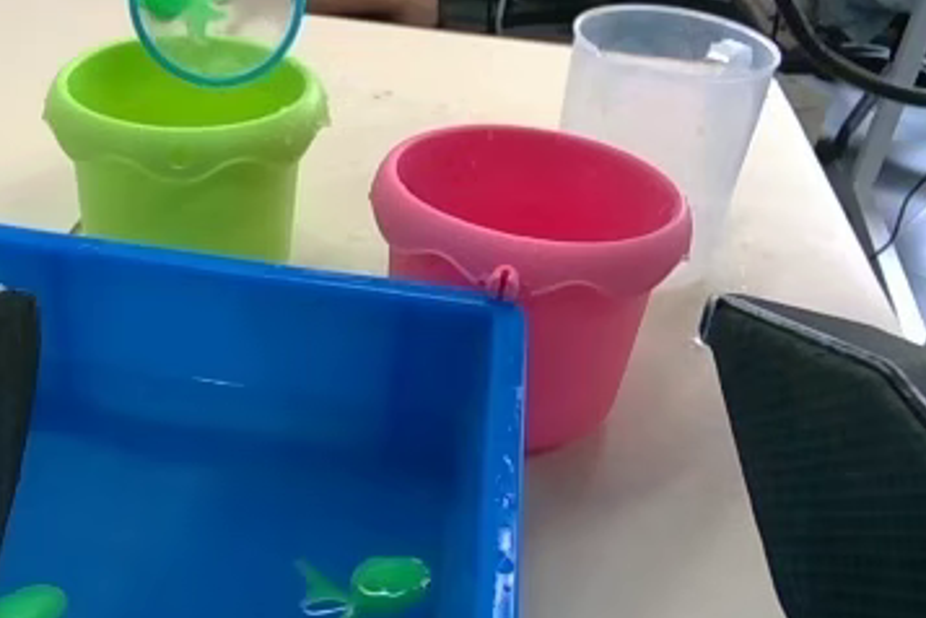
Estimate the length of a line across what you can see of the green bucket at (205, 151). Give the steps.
Real span ≈ 9.4 cm
Edges: (50, 129), (297, 164)
Apparent span = √((297 - 50)² + (164 - 129)²) = 249 px
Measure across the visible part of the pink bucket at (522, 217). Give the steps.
Real span ≈ 10.9 cm
Edges: (451, 127), (629, 351)
Apparent span = √((629 - 451)² + (351 - 127)²) = 286 px
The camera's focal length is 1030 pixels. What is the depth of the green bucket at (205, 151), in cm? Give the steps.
Depth = focal length · real span / apparent span = 1030 · 9.4 / 249 = 38.9 cm
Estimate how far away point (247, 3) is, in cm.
40.9
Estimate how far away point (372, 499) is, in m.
0.329
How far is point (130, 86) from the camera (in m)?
0.428
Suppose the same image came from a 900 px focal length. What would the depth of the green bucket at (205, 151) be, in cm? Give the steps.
Depth = focal length · real span / apparent span = 900 · 9.4 / 249 = 34.0 cm
